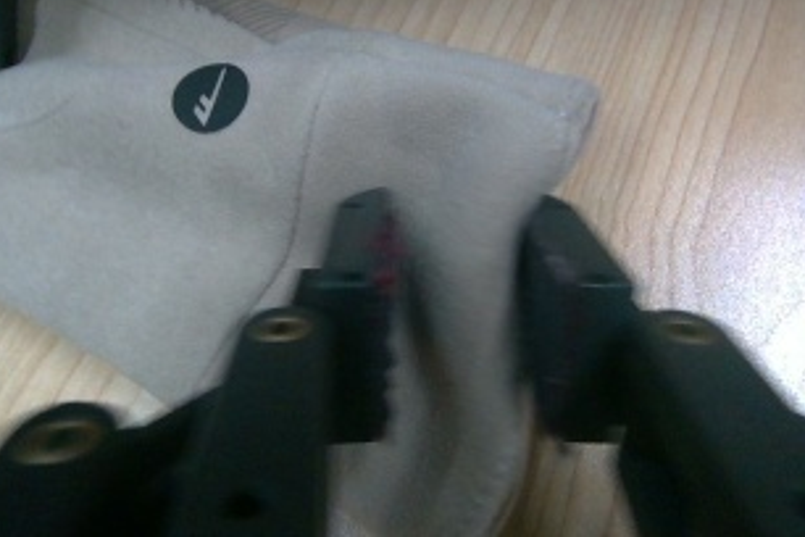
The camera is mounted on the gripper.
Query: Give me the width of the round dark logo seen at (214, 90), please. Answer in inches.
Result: It measures about 0.6 in.
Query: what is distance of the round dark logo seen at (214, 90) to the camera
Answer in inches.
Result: The round dark logo seen at (214, 90) sits about 4.5 in away.
